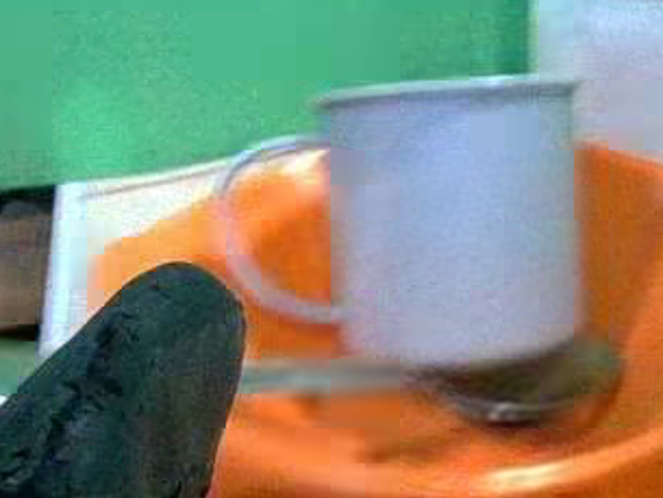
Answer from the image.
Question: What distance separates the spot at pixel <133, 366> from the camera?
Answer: Around 0.079 m.

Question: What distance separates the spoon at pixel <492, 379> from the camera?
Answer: Around 0.238 m.

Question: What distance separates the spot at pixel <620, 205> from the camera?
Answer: Around 0.265 m.

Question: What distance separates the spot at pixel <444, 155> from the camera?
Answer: Around 0.223 m.

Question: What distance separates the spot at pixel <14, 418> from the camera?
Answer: Around 0.072 m.

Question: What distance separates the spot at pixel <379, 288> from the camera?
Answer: Around 0.239 m.

